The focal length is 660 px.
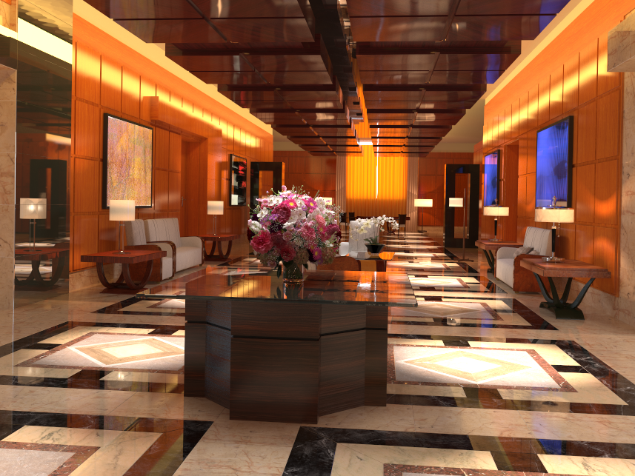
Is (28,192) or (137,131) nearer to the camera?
(28,192)

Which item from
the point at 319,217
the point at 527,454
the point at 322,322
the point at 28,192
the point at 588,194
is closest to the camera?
the point at 527,454

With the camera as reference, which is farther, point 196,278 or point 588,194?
point 588,194

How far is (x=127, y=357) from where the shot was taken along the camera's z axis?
5347 millimetres

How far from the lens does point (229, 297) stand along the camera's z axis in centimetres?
372

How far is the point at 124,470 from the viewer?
3.16m

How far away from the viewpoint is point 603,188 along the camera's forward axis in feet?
26.2

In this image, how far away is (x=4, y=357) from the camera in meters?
5.30

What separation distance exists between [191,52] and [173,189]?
474 centimetres

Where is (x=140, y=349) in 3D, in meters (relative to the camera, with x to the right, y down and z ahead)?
(-1.51, 0.95, 5.65)

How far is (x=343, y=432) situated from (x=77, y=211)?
6602 millimetres

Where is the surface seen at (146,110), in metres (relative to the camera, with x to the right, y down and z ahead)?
(-3.06, -2.28, 11.63)

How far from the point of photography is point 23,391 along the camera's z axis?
4.37m

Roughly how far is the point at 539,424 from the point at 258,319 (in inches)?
69.5

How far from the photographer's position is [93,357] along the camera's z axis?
535 cm

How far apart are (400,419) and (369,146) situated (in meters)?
27.8

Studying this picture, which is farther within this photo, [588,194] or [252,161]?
[252,161]

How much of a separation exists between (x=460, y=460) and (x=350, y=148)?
21.1 m

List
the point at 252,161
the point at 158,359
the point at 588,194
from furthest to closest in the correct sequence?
the point at 252,161 → the point at 588,194 → the point at 158,359

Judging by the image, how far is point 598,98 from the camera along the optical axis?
8273 mm

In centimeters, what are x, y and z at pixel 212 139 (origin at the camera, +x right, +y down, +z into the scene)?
(-252, -236, 1560)

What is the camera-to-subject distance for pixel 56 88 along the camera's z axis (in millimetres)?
8315

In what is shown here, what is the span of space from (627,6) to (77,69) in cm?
701
